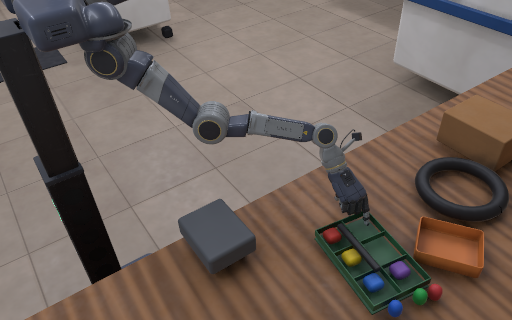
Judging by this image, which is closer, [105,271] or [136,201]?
[105,271]

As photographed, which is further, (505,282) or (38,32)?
(505,282)

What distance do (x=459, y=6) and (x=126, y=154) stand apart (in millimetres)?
2455

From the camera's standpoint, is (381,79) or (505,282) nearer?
(505,282)

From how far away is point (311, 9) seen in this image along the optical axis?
499.2 centimetres

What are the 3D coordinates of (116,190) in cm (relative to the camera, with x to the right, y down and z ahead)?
(-88.7, 19.4, 278.0)

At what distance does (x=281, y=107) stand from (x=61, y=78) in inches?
80.85

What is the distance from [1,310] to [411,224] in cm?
199.7

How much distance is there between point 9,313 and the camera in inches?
83.91

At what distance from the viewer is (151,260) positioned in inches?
46.32

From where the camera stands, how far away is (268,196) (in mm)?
1347

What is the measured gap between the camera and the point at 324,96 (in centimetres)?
354.6

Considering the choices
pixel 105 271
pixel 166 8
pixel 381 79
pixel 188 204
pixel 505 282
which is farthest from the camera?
pixel 166 8

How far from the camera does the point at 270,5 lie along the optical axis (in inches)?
202.30

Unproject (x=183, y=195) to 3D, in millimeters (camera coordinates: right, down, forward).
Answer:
(-451, 221, 2721)

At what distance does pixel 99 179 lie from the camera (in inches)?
112.93

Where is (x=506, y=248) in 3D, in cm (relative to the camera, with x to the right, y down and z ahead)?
(66.5, 23.5, 116.1)

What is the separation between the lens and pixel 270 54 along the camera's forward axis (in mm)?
4162

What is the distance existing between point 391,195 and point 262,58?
299.2cm

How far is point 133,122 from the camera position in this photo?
3.37m

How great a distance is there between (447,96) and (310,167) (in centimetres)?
141.9

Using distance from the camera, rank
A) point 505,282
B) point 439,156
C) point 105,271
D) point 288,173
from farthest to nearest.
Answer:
1. point 288,173
2. point 105,271
3. point 439,156
4. point 505,282

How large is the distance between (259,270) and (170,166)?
1.91 m
